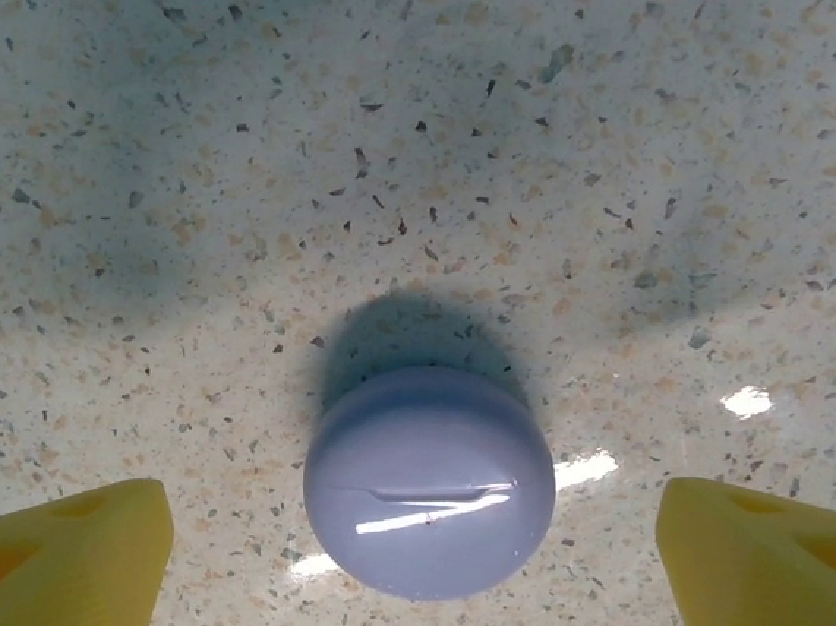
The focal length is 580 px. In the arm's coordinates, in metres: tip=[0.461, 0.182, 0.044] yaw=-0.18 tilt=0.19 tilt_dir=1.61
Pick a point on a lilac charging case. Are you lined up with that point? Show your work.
Lilac charging case: at (429, 479)
Where the gripper would land: (415, 474)
Gap right in the picture ≈ 0.003 m
Gap up in the picture ≈ -0.001 m
Picture right, in the arm's axes = (cos(yaw), sin(yaw)) = (cos(-0.18), sin(-0.18)) = (0.984, -0.179)
Picture up, in the arm's axes = (-sin(yaw), cos(yaw)) = (0.179, 0.984)
Move = gap right × picture right + gap up × picture up = 0.003 × (0.984, -0.179) + (-0.001) × (0.179, 0.984) = (0.003, -0.002) m
Target = tip + move = (0.461, 0.182) + (0.003, -0.002) = (0.464, 0.180) m
Distance to move = √(0.003² + (-0.002)²) = 0.004 m
Lined up (within 0.02 m)? 0.004 < 0.02, so yes
